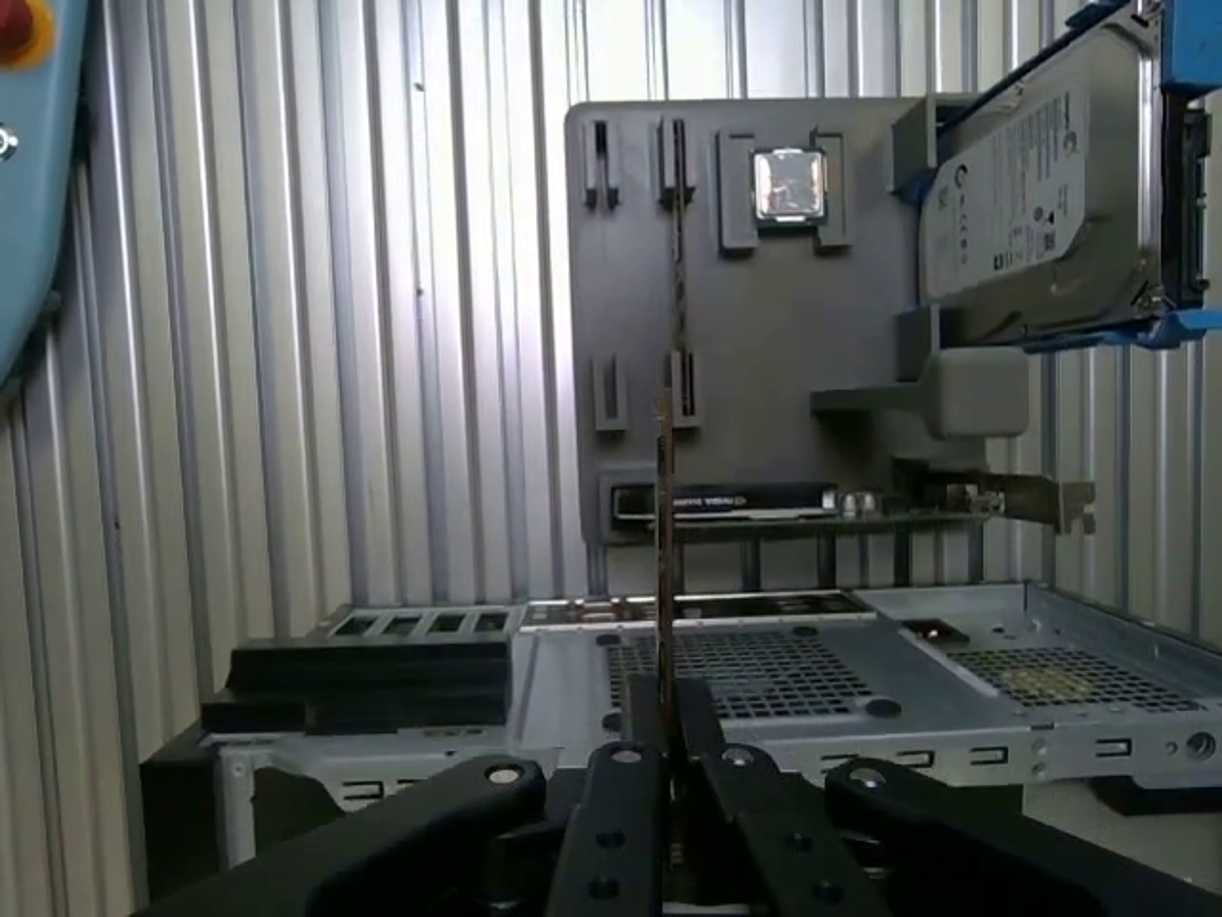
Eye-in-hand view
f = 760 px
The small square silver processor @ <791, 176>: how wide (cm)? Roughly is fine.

Best guess: 3 cm.

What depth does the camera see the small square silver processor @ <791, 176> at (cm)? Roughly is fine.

The small square silver processor @ <791, 176> sits about 35 cm away.

